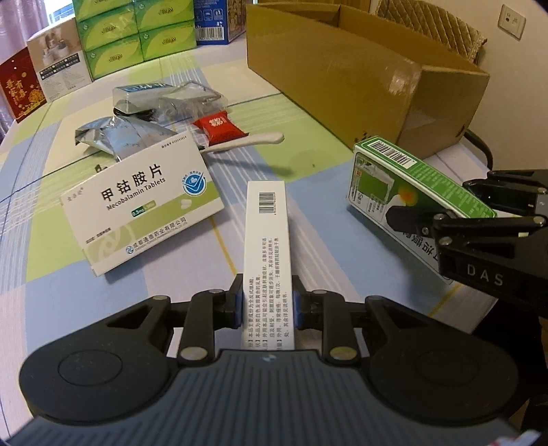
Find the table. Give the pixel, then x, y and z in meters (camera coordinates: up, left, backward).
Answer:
[308, 171], at (0.049, -0.040, -0.256)

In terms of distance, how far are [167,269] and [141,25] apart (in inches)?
21.18

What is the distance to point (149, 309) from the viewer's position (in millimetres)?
86

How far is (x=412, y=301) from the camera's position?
0.174 meters

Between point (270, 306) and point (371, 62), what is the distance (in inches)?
8.52

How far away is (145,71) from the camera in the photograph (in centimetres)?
42.9

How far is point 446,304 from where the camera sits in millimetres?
170

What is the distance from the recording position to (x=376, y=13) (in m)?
0.652

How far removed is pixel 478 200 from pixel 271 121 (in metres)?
0.254

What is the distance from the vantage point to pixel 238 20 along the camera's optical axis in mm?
510

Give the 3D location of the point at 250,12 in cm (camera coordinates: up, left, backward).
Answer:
(33.4, 3.1, -31.4)

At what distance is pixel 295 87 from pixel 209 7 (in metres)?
0.366

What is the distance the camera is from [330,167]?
0.856ft

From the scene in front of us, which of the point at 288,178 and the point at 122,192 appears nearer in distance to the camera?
the point at 122,192

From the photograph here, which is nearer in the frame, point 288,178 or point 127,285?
point 127,285

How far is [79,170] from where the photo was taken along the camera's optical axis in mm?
260

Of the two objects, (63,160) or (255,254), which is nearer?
(255,254)

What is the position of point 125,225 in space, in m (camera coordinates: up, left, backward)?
(-0.005, 0.108, -0.171)
